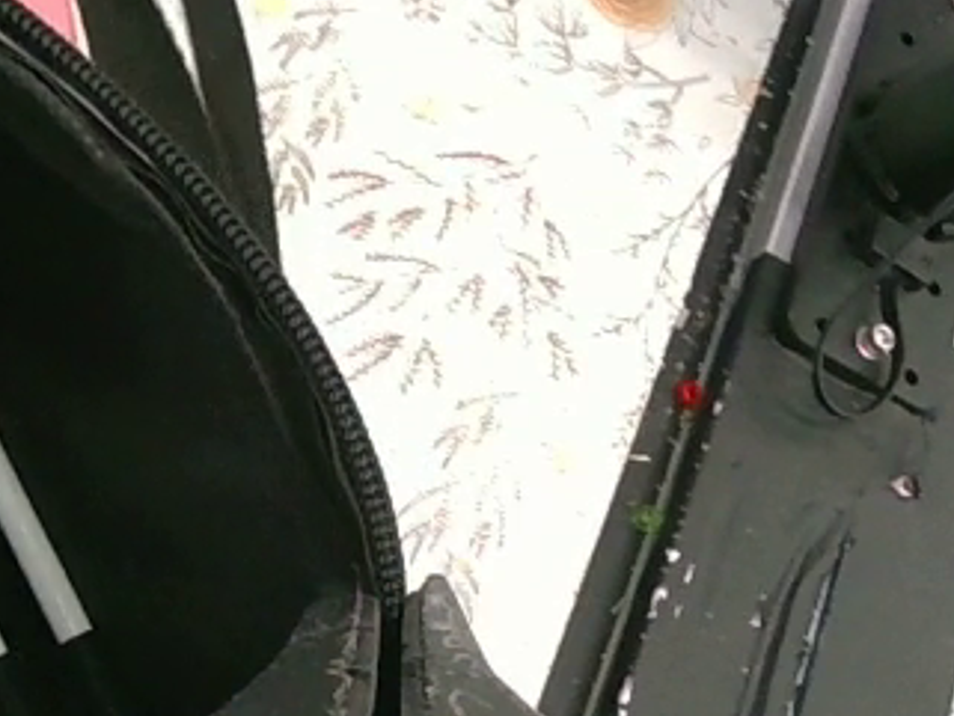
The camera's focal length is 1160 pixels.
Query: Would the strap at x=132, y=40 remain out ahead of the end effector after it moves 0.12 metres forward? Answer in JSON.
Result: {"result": true}
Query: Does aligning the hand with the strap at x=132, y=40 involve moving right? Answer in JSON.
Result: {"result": false}
